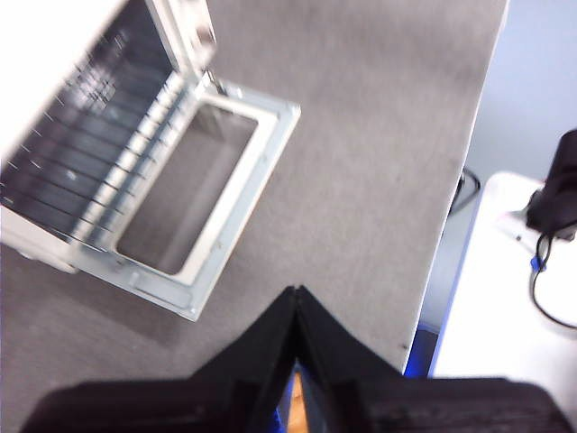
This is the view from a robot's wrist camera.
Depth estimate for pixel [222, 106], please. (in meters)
0.58

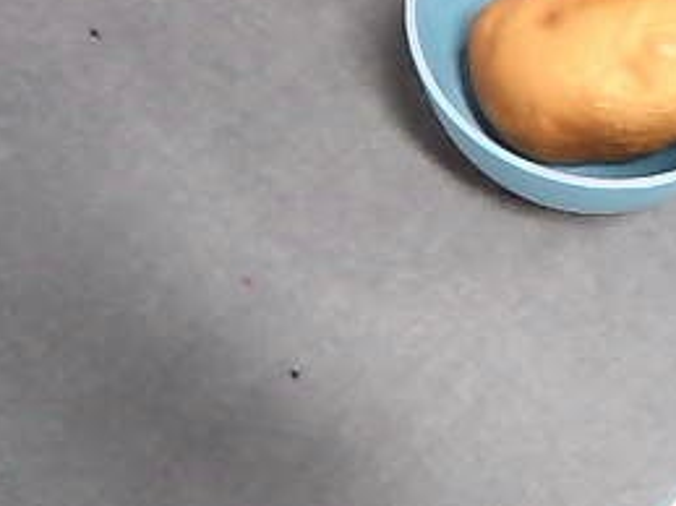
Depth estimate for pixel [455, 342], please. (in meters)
0.37

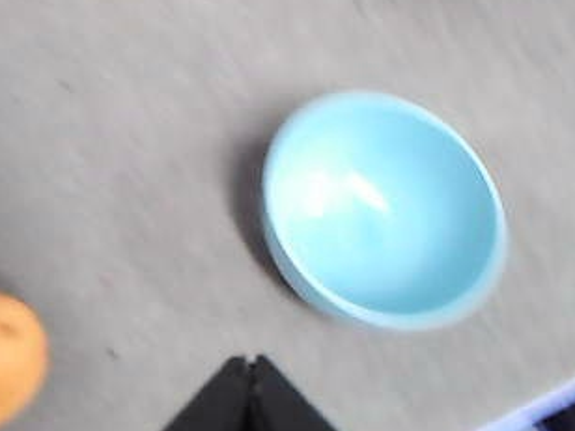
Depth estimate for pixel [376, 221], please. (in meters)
0.45

